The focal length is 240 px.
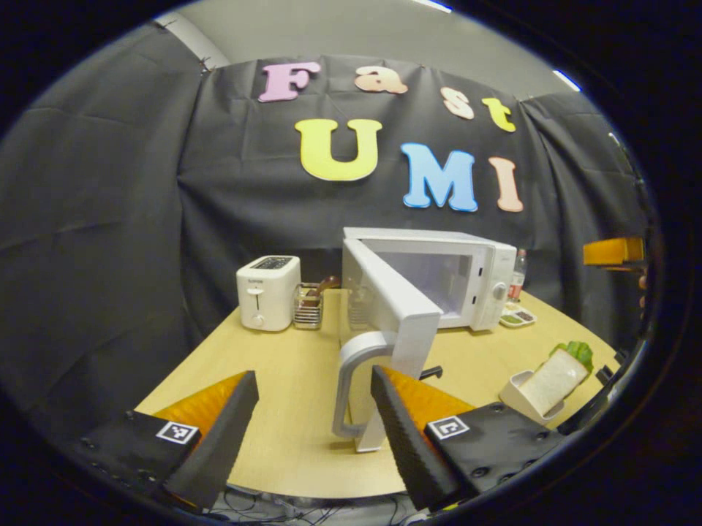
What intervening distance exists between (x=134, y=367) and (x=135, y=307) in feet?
0.83

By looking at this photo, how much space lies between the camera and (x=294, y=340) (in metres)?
0.55

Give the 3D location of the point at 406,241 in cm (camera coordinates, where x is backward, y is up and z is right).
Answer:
(-50.0, 5.3, 12.3)

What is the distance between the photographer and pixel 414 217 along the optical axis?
0.95 m

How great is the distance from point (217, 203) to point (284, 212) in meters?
0.29

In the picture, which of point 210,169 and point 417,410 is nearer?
point 417,410

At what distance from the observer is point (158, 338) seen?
1.988 feet

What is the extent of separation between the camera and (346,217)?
0.90 m

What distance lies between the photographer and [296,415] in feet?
0.97

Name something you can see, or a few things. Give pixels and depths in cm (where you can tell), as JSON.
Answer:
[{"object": "white toaster", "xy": [268, 291], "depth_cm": 54.2}, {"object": "sandwich", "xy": [549, 375]}, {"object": "white microwave", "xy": [463, 282], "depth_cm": 58.0}, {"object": "wire basket", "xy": [308, 306]}]

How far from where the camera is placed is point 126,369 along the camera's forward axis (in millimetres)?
415

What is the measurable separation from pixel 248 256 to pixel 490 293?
0.88m

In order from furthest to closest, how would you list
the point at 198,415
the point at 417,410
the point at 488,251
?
the point at 488,251
the point at 417,410
the point at 198,415

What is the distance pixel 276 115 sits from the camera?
79.3cm

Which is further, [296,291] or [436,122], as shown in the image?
[436,122]

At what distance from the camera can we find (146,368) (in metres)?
0.51

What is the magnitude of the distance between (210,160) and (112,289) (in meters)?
0.70

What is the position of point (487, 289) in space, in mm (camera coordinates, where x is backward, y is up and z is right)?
(-534, -74, 361)
